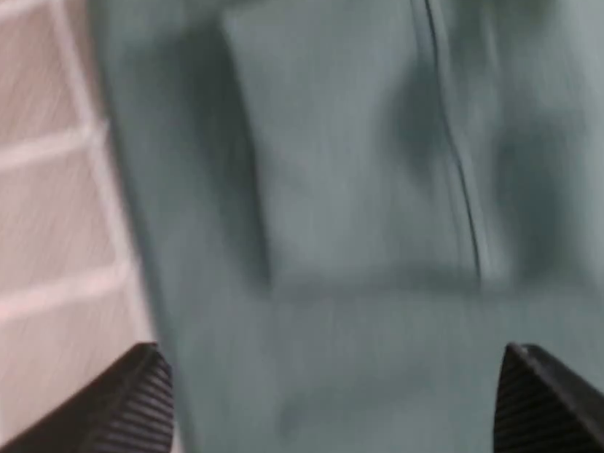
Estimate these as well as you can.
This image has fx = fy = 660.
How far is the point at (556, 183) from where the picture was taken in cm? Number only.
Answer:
17.2
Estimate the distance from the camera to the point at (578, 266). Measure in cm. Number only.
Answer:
18.3
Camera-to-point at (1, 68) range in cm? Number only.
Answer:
18.7
